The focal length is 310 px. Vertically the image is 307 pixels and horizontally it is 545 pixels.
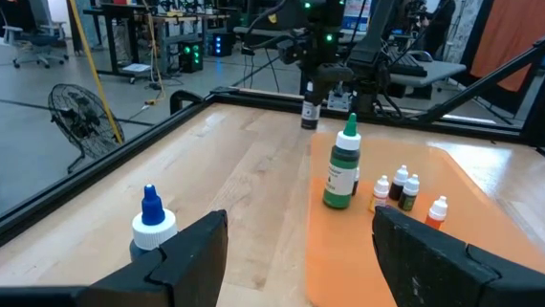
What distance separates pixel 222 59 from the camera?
5769 millimetres

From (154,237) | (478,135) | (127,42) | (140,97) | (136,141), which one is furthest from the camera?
(127,42)

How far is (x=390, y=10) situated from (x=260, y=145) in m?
0.41

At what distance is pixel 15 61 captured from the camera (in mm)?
4369

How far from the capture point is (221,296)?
26.0 centimetres

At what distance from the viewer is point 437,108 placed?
0.70 metres

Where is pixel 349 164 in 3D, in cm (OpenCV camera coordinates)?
(9.1, 1.3, 36.8)

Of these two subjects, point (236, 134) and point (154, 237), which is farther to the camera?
point (236, 134)

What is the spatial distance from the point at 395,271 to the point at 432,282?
1.8cm

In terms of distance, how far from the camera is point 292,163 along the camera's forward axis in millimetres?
511

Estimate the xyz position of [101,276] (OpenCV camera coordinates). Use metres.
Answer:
(-0.150, 0.108, 0.265)

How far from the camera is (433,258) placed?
70 millimetres

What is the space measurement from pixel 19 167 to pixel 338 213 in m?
2.36

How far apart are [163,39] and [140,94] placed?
126.5 cm

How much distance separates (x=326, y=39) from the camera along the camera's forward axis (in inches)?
22.08

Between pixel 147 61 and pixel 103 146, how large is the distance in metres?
3.08

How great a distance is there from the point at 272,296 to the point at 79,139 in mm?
2131

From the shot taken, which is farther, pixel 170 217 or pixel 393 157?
pixel 393 157

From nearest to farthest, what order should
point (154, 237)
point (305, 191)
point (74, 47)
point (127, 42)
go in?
point (154, 237)
point (305, 191)
point (127, 42)
point (74, 47)

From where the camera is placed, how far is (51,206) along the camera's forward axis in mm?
349

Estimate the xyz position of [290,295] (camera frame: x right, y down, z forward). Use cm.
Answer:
(1.5, 12.4, 26.8)

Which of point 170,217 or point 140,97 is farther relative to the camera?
point 140,97

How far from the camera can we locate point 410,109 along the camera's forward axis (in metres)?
0.78
